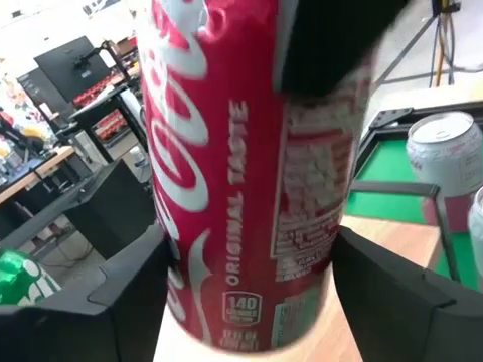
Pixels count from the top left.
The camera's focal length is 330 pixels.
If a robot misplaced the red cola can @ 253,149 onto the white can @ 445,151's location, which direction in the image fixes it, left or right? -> Left.
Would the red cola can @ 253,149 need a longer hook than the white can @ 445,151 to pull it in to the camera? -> No.
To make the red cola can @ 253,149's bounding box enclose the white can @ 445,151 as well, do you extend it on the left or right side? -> Right.
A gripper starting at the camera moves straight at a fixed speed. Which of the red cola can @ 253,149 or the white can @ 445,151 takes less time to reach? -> The red cola can.
